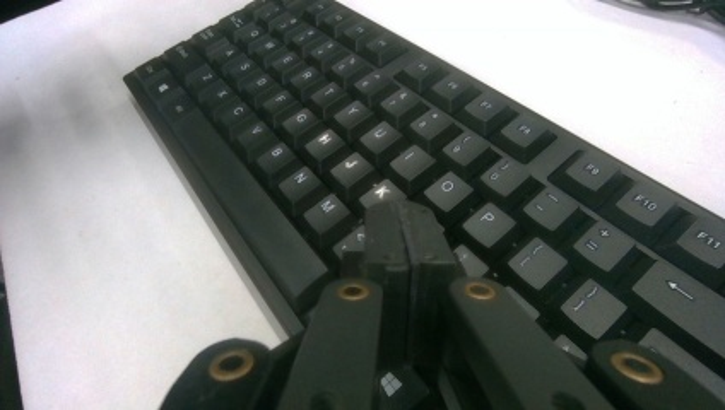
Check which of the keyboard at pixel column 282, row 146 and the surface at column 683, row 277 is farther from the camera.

The keyboard at pixel column 282, row 146 is further away.

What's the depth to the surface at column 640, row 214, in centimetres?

11.7 centimetres or so.

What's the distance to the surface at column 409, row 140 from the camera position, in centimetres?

Maybe 15.5 centimetres.

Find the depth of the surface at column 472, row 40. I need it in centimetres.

Approximately 21.5 centimetres.

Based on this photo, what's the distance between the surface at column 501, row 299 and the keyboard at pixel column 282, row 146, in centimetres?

I'd say 11.7 centimetres.

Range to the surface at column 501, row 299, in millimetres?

I'd estimate 66 millimetres.

